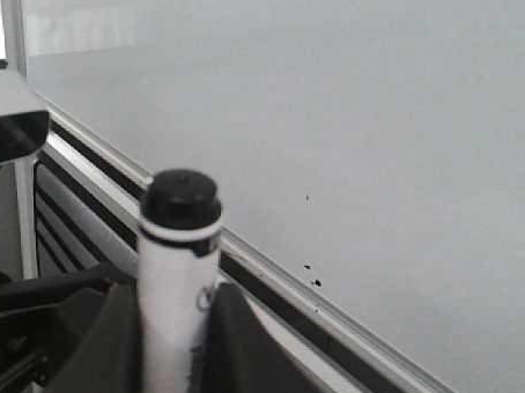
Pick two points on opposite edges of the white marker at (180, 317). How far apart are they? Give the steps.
Actual size: about 1.2 cm
Endpoints: (141, 315), (205, 319)
Size in the image = sqrt((205 - 141)^2 + (319 - 315)^2) = 64 px
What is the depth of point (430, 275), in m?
0.29
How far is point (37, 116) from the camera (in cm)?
18.1
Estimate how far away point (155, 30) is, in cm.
44.8
